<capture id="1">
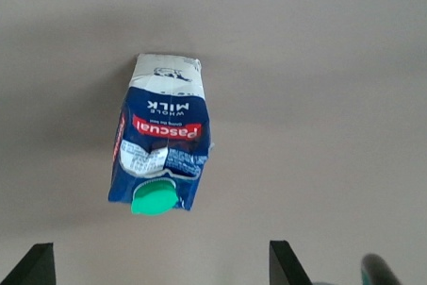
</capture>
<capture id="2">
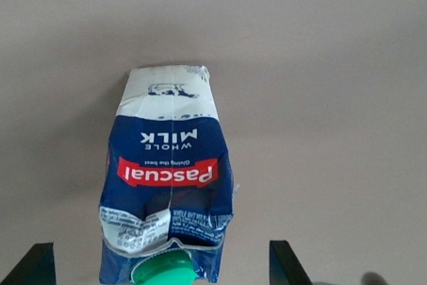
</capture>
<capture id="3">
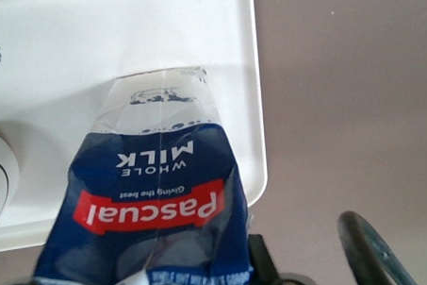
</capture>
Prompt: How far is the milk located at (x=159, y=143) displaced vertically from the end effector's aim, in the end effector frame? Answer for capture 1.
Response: 1.1 inches up

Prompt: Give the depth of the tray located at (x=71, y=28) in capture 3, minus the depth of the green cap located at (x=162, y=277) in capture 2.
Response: 3.6 inches

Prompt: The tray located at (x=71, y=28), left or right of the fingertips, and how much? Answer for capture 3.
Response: 2.9 inches to the left

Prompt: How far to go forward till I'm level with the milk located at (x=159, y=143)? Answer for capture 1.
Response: 4.1 inches

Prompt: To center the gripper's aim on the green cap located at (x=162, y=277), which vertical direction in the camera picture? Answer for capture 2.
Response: down

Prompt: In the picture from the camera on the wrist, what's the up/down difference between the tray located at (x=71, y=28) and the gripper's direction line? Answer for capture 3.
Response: 4.3 inches up

